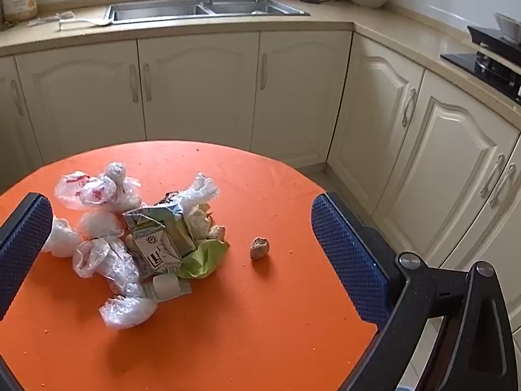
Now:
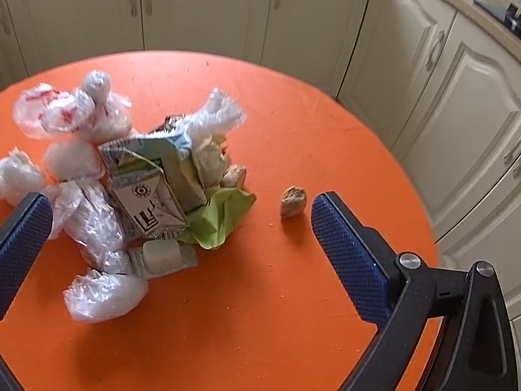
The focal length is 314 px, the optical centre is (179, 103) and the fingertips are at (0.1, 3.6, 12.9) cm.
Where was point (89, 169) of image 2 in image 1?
[113, 230]
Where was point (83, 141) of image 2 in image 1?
[107, 211]
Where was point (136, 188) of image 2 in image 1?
[148, 238]
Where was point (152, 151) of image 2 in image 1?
[157, 216]
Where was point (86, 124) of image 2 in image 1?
[110, 199]
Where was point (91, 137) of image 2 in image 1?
[113, 208]
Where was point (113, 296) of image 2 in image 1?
[134, 310]
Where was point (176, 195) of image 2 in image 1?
[175, 244]
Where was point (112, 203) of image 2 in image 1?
[130, 253]
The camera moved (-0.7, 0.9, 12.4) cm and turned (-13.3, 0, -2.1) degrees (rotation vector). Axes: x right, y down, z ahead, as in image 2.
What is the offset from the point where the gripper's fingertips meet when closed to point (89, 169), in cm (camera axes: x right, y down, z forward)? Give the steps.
In image 1: (113, 230)
Lens distortion: too large to triangulate
Depth ≈ 25.9 cm
Right of the camera ≈ -7.7 cm
Down from the camera ≈ 5.7 cm
From the fingertips = (right, down, depth) - fingertips = (-7.7, 5.7, 25.9) - (0.1, 3.6, 12.9) = (-7.8, 2.1, 13.0) cm
Would the fingertips close on that exact spot? no
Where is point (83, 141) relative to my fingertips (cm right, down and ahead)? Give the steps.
In image 1: (107, 211)
Lens distortion: small
Without the rotation = (107, 211) rotated by (13.3, 0, 2.1) degrees = (108, 132)
Parallax in x = 108 - 83 = 25 px
Pixels from centre = 108 - 179 = -71 px
Depth = (focal length * move right - pixels from centre * move ahead) / parallax = (314 * (-0.7) - (-71) * 12.4) / 25 = (-219.8 - (-880.4)) / 25 = 660.6 / 25 = 26.4 cm
Right of the camera ≈ -8.4 cm
Down from the camera ≈ 3.3 cm
From the fingertips = (right, down, depth) - fingertips = (-8.4, 3.3, 26.4) - (0.1, 3.6, 12.9) = (-8.5, -0.3, 13.5) cm
Would the fingertips close on that exact spot? no
